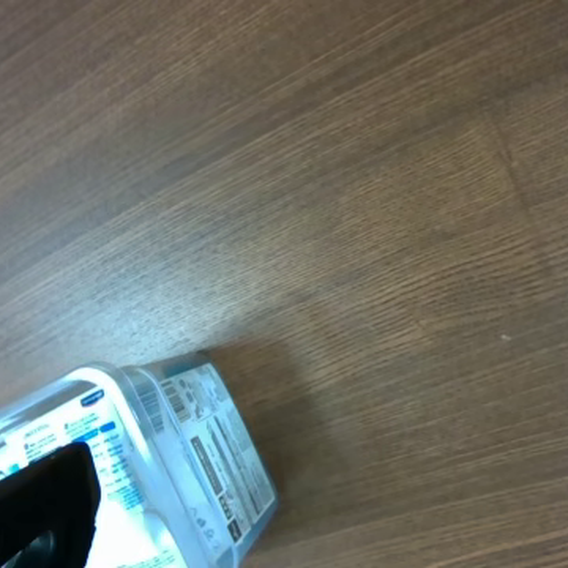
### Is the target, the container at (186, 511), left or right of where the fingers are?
left

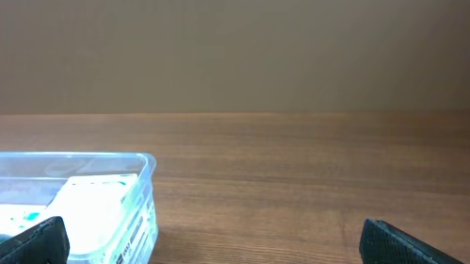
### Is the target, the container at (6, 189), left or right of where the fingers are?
left

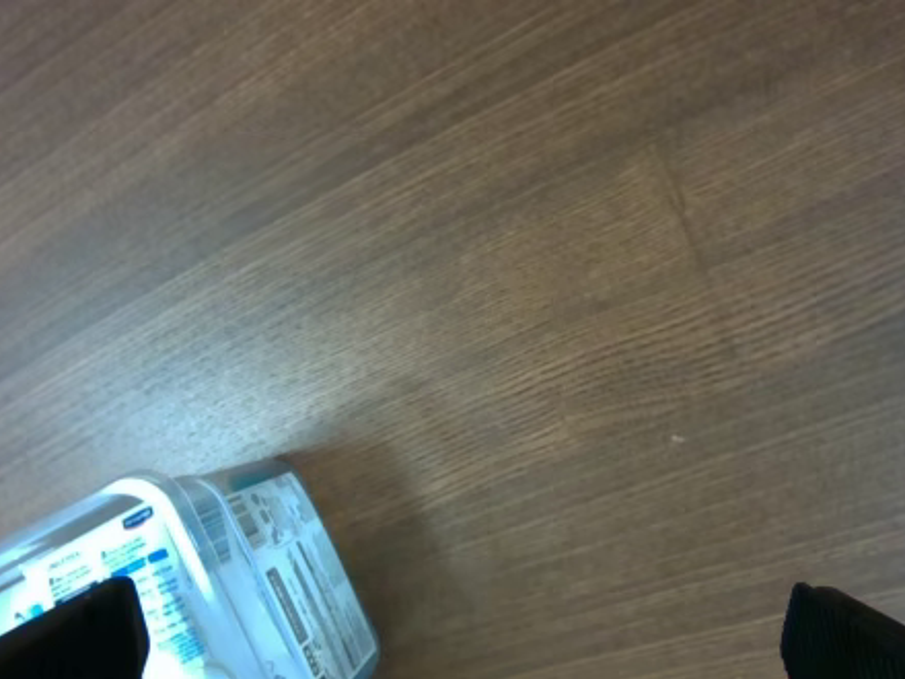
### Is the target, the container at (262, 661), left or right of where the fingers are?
left

